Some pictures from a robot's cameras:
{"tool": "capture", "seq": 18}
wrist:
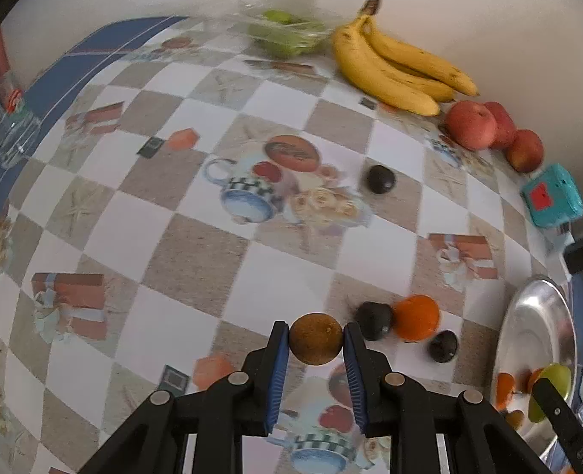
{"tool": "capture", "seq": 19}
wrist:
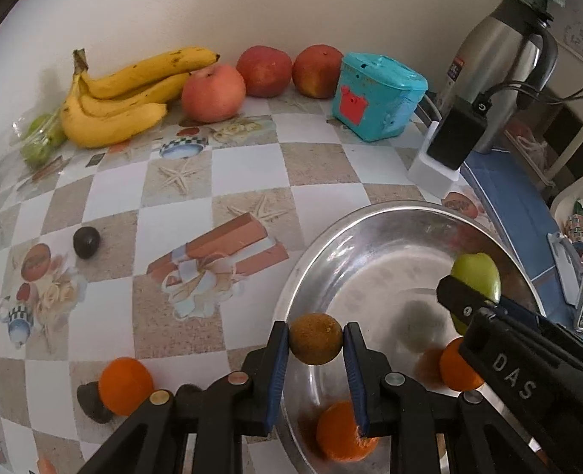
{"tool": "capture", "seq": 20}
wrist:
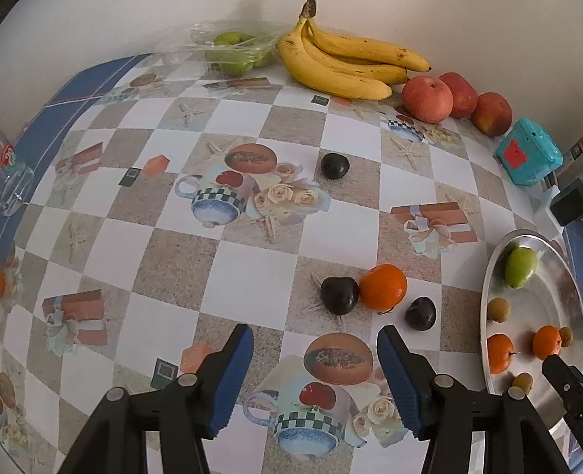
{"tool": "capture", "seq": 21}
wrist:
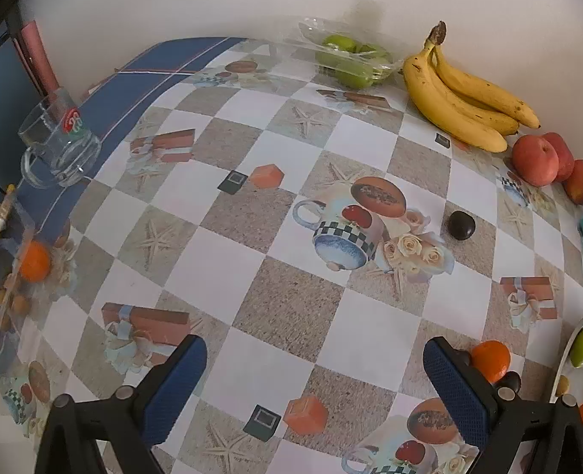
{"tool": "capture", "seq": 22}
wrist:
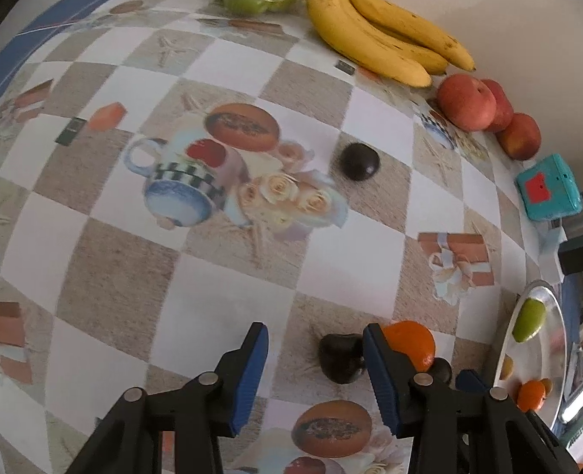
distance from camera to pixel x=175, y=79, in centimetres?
16.1 cm
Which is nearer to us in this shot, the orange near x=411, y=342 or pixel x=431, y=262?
the orange near x=411, y=342
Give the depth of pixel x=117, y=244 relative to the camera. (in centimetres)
12.2 cm
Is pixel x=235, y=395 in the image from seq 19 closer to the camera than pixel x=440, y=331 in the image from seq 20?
yes
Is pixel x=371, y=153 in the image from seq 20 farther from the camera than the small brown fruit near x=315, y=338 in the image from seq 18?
yes
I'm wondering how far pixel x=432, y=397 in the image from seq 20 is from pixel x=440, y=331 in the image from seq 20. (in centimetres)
15.3 cm
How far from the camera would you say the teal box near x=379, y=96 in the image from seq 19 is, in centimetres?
22.1 cm
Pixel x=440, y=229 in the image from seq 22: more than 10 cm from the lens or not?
yes
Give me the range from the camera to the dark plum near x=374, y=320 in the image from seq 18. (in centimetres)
16.2 cm
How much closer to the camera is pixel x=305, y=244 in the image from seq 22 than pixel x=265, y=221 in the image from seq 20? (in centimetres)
7.3 cm
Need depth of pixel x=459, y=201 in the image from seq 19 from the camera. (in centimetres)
24.1 cm
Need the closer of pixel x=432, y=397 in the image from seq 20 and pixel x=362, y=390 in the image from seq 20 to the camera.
pixel x=432, y=397 in the image from seq 20
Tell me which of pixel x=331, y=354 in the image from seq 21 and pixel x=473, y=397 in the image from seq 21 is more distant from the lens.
pixel x=331, y=354 in the image from seq 21
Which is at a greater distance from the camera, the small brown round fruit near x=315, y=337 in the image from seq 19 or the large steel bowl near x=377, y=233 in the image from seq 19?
the large steel bowl
